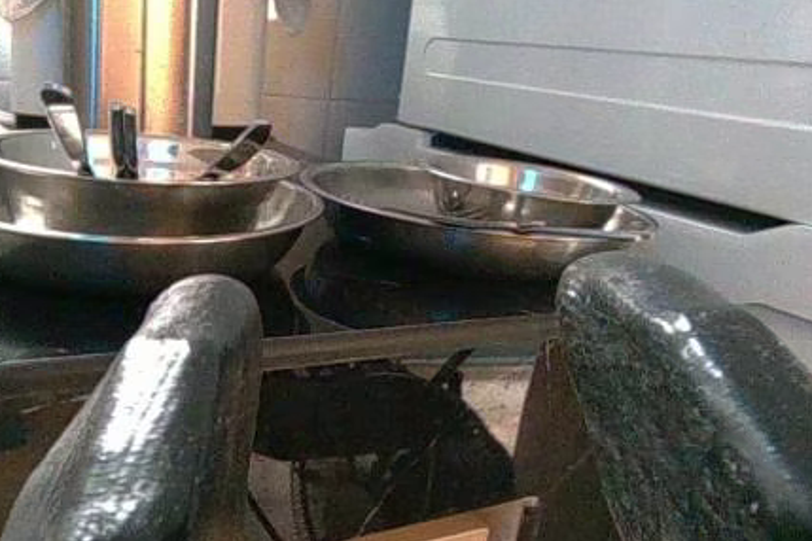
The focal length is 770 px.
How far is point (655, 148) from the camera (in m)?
0.462
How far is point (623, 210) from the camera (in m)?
0.397
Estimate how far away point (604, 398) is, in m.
0.086
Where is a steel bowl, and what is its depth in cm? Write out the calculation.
Pixel: (112, 248)
Opposite edges: (108, 291), (114, 191)
Size in pixels = √((114 - 108)² + (291 - 191)²) = 100 px
Real size ≈ 3.9 cm
Depth = focal length × real size / size in pixels = 770 × 3.9 / 100 = 30.0 cm
